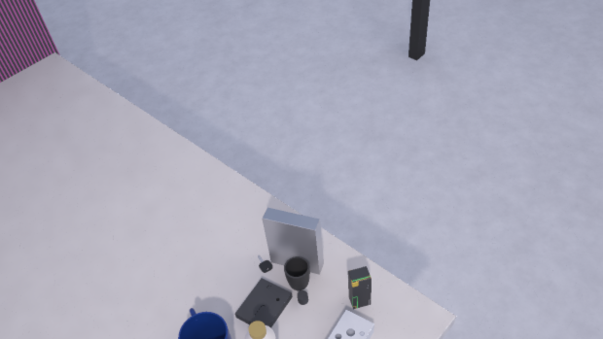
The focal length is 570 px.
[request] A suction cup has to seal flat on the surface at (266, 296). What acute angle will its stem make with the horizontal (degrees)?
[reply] 90 deg
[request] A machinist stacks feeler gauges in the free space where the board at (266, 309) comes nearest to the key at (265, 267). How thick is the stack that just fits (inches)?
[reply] 0.9 in
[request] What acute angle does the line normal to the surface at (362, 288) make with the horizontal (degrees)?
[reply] 0 deg
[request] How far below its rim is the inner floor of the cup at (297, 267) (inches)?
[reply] 2.1 in
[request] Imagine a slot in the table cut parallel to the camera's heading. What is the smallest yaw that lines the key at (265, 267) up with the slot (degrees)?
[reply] 26 deg
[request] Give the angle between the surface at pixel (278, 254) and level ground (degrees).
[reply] 90 deg
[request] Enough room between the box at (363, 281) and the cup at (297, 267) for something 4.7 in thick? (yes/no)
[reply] no
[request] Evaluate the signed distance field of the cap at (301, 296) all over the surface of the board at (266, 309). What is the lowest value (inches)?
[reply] 0.5 in
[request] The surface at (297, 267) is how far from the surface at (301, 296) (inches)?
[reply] 2.7 in
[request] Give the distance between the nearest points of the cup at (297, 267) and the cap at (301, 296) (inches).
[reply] 0.3 in
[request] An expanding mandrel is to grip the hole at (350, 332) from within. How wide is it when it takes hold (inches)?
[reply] 0.6 in
